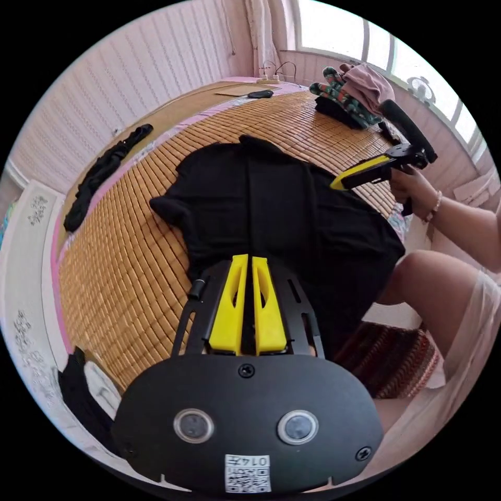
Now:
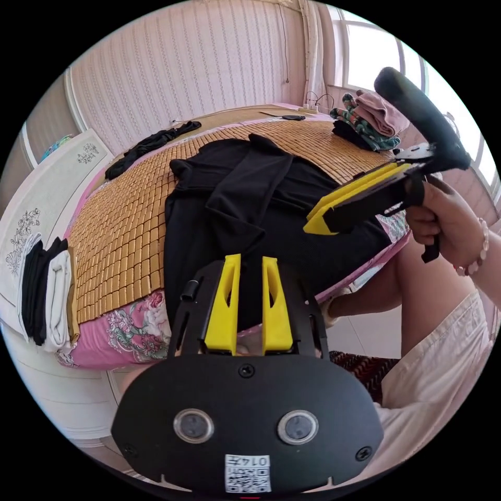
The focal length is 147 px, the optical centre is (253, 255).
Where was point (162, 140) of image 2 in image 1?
[114, 162]
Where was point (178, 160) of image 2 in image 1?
[163, 200]
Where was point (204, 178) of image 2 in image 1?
[218, 224]
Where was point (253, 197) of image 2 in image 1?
[302, 249]
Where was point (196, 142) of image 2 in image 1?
[162, 156]
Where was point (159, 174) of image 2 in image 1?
[140, 221]
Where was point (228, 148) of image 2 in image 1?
[217, 160]
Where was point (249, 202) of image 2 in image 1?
[301, 257]
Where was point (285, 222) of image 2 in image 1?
[340, 271]
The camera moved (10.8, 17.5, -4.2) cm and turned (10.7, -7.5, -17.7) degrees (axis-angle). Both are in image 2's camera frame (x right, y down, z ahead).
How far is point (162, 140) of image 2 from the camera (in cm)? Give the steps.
Same point in image 1: (114, 162)
Lens distortion: too large to triangulate
Depth: about 61.1 cm
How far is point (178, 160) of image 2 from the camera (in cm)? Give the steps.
Same point in image 1: (163, 200)
Lens distortion: too large to triangulate
Depth: about 35.5 cm
